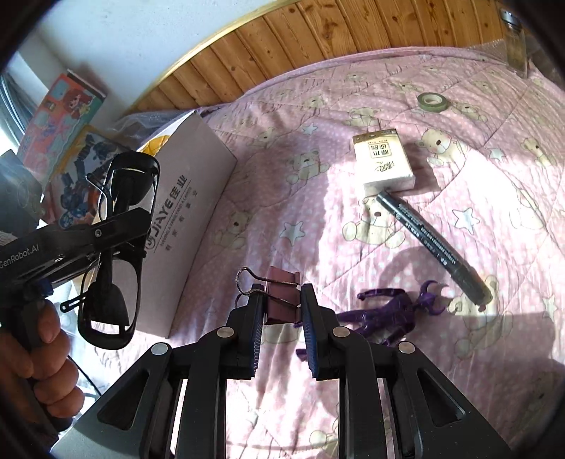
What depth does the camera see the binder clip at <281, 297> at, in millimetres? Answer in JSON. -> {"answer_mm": 117}
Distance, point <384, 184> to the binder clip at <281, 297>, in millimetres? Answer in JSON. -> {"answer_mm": 145}
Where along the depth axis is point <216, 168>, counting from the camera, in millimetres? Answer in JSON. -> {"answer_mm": 318}
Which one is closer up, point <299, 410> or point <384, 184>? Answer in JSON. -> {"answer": "point <299, 410>"}
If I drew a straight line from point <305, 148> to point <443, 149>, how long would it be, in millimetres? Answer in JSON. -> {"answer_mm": 188}
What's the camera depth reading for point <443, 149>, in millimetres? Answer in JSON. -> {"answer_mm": 184}
